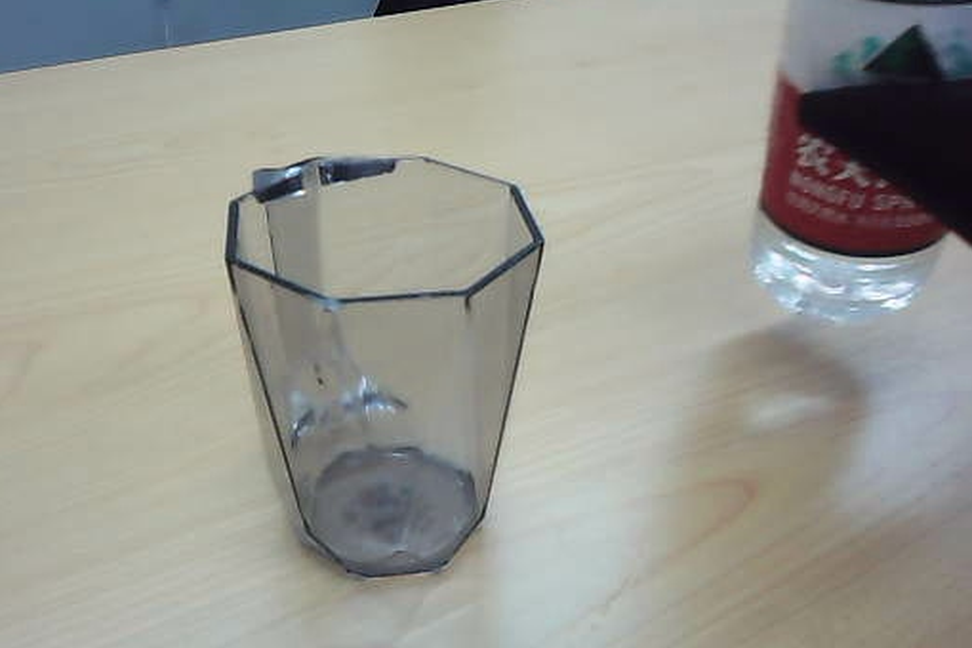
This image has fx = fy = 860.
I'm about to grab the mug. How wide is it?
Approx. 6.8 cm

Give me a length estimate for the mug.
Approx. 12.2 cm

Camera-to-mug range?
Approx. 20.2 cm

Estimate the camera's range to the bottle.
Approx. 29.8 cm

